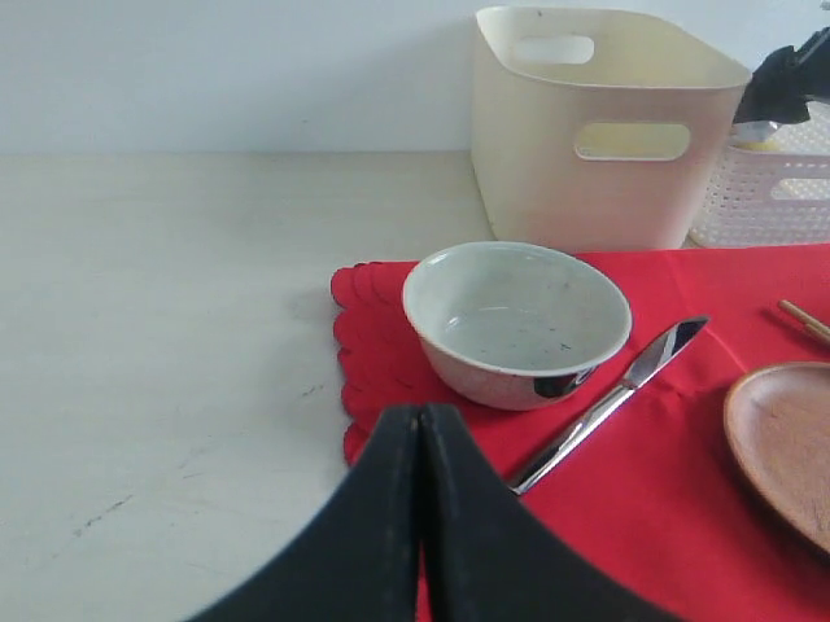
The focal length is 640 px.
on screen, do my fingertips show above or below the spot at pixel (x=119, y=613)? above
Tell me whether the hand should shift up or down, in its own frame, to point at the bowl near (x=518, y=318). down
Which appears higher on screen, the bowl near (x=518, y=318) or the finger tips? the bowl near (x=518, y=318)
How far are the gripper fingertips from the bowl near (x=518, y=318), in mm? 293 millimetres
